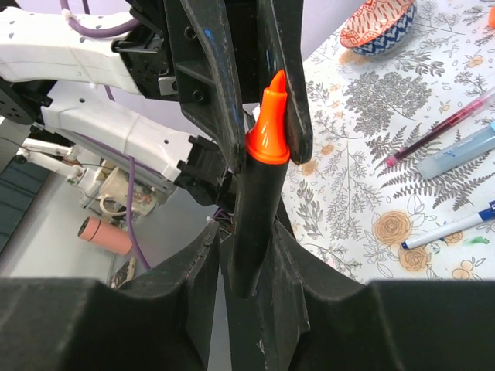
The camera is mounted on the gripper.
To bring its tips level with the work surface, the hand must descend twenty-two centimetres.
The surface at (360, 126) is zero centimetres above the work surface.
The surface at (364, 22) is four centimetres above the work surface.
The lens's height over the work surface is thirty centimetres.
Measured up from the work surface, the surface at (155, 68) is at twenty-seven centimetres.
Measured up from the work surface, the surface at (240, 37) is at twenty-six centimetres.
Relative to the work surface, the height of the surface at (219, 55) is twenty-eight centimetres.
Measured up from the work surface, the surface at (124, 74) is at twenty-eight centimetres.
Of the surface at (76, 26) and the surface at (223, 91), the surface at (223, 91) is lower.
